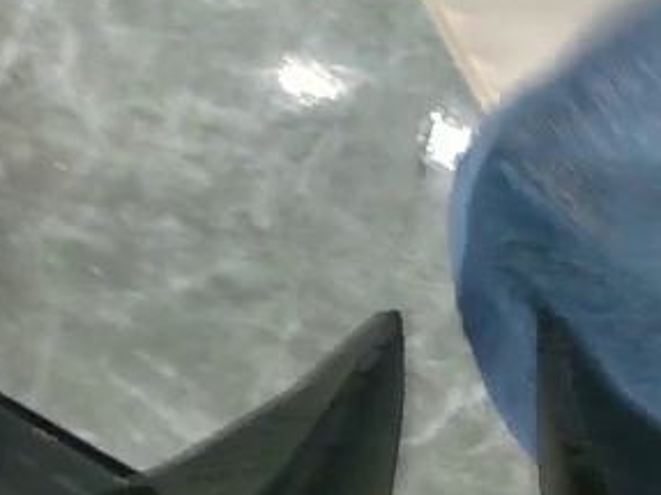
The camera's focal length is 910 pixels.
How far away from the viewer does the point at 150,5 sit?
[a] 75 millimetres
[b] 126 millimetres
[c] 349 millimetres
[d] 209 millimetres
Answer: [c] 349 millimetres
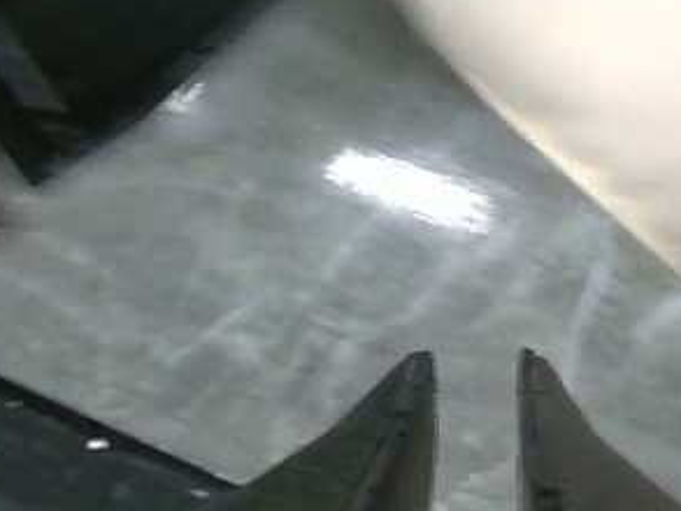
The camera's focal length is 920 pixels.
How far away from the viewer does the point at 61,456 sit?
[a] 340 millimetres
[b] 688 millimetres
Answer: [a] 340 millimetres
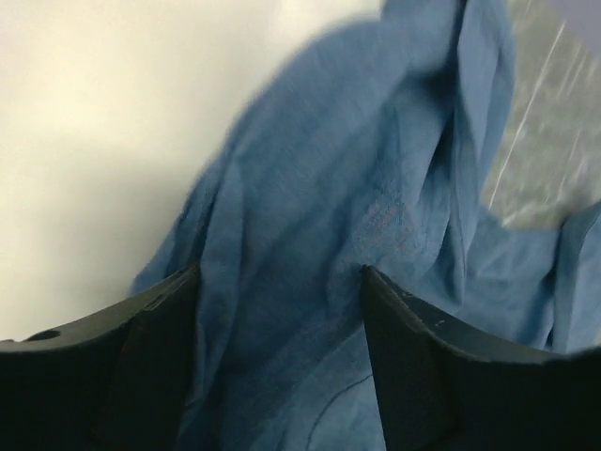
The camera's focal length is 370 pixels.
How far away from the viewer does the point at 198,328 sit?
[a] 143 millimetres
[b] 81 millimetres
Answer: [a] 143 millimetres
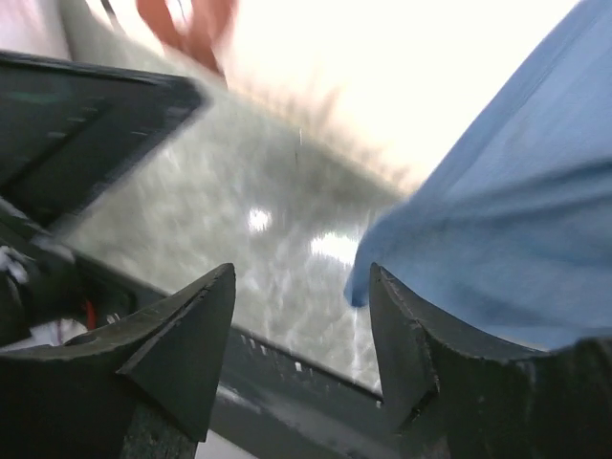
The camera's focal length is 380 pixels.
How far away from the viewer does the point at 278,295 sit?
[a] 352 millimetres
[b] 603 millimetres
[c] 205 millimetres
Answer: [a] 352 millimetres
